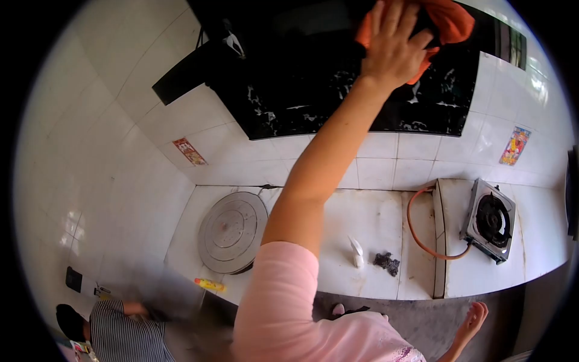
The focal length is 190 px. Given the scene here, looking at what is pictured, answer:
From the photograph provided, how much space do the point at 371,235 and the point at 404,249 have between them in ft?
0.63

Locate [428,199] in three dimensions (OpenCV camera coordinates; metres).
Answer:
(0.740, 0.038, 0.859)

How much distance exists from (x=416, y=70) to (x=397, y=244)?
0.83 metres

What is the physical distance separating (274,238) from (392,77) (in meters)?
0.28

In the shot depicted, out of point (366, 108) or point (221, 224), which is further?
point (221, 224)

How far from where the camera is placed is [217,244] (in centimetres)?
102.3

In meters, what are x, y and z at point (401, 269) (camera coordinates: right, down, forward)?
(0.500, 0.368, 0.738)

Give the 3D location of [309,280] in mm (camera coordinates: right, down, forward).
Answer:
(14, 98, 191)

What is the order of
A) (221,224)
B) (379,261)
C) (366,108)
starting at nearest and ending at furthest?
(366,108), (379,261), (221,224)

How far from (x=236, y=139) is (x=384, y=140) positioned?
0.76 m

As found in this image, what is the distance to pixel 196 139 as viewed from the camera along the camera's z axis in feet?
3.39

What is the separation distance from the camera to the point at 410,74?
19.3 cm

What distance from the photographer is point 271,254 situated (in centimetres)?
19.9

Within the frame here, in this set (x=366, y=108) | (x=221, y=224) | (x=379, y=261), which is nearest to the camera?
(x=366, y=108)

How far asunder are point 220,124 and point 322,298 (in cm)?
139.0

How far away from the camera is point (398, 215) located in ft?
2.98

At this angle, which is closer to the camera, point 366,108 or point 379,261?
point 366,108

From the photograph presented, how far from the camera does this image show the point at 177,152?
118.0 cm

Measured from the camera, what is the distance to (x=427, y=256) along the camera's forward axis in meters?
0.71

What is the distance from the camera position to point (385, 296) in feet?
2.30

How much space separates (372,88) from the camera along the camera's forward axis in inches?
8.54

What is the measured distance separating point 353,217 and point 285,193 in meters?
0.79
